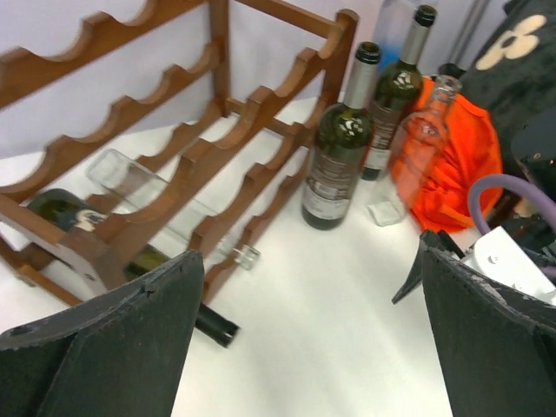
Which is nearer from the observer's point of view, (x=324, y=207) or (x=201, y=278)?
(x=201, y=278)

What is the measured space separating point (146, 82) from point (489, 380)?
2.171 ft

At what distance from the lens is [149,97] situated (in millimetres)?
541

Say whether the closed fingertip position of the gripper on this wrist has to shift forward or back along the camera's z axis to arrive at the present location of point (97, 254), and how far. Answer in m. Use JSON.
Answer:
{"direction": "forward", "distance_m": 0.094}

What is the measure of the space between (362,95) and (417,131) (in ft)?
0.37

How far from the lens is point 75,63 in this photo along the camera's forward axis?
409 millimetres

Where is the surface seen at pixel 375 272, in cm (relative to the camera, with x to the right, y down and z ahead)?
(14.7, 9.6, 55.2)

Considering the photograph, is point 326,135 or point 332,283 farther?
point 332,283

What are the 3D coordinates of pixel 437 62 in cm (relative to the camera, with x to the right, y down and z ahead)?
(40.3, -37.1, 91.0)

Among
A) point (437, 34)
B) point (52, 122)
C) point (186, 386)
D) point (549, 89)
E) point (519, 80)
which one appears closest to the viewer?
point (186, 386)

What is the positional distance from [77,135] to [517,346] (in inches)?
28.03

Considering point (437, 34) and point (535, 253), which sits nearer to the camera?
point (535, 253)

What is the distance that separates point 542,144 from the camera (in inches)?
9.02

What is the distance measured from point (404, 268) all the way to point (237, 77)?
1.488ft

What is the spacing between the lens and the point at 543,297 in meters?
0.19

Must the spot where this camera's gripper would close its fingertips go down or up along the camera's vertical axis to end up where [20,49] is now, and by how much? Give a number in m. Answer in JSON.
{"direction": "up", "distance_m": 0.165}

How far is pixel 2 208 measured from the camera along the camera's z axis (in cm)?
28.1

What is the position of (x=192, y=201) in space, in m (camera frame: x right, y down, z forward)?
(-0.131, -0.010, 0.600)

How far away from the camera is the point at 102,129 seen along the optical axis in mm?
492

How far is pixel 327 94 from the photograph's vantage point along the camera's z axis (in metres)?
0.56

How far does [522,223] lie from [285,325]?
31.9cm

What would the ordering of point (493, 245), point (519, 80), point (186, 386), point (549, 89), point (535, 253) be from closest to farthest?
1. point (493, 245)
2. point (535, 253)
3. point (186, 386)
4. point (549, 89)
5. point (519, 80)

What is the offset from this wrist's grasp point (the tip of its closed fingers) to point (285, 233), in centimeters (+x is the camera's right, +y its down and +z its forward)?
(-0.1, 1.9, 43.4)

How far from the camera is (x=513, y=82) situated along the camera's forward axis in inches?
22.75

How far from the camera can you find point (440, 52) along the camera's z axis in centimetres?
88.5

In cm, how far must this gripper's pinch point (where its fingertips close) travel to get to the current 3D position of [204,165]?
19.1

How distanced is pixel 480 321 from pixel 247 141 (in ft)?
0.97
